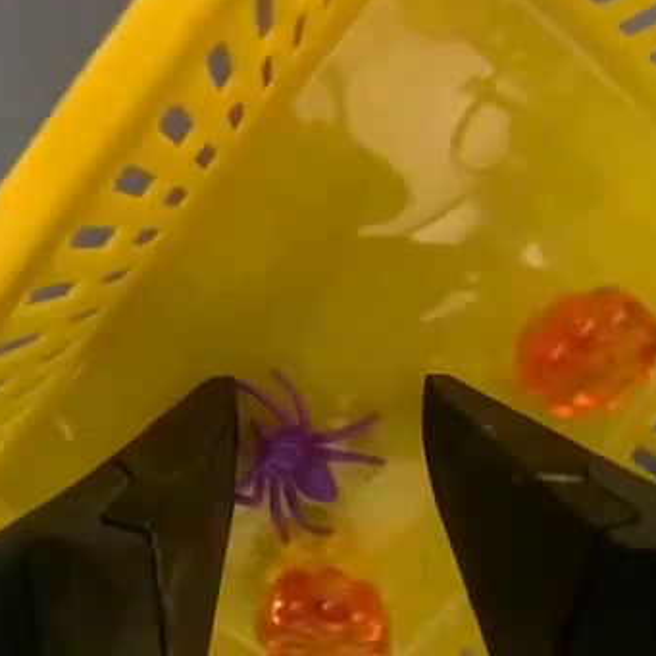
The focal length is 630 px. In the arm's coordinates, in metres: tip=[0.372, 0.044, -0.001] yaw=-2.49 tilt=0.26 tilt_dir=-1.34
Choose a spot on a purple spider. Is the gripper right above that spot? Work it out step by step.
Purple spider: at (295, 453)
Going straight down, the gripper lands at: (321, 416)
Error right in the picture ≈ -0.005 m
Error up in the picture ≈ -0.006 m
Picture right, in the arm's axes = (cos(yaw), sin(yaw)) = (cos(-2.49), sin(-2.49)) = (-0.795, -0.606)
Picture up, in the arm's axes = (-sin(yaw), cos(yaw)) = (0.606, -0.795)
Move = error right · picture right + error up · picture up = -0.005 · (-0.795, -0.606) + (-0.006) · (0.606, -0.795) = (0.000, 0.008) m
Goal = tip + move = (0.372, 0.044) + (0.000, 0.008) = (0.372, 0.052) m
Distance to move = √(0.000² + 0.008²) = 0.008 m
Lined up (within 0.02 m)? 0.008 < 0.02, so yes
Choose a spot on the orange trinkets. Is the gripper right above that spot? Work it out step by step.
Orange trinkets: at (587, 351)
Going straight down, the gripper lands at: (321, 416)
Error right in the picture ≈ 0.045 m
Error up in the picture ≈ 0.012 m
Picture right, in the arm's axes = (cos(yaw), sin(yaw)) = (cos(-2.49), sin(-2.49)) = (-0.795, -0.606)
Picture up, in the arm's axes = (-sin(yaw), cos(yaw)) = (0.606, -0.795)
Move = error right · picture right + error up · picture up = 0.045 · (-0.795, -0.606) + 0.012 · (0.606, -0.795) = (-0.029, -0.037) m
Goal = tip + move = (0.372, 0.044) + (-0.029, -0.037) = (0.343, 0.007) m
Distance to move = √((-0.029)² + (-0.037)²) = 0.047 m
Lined up (within 0.02 m)? 0.047 ≥ 0.02, so no
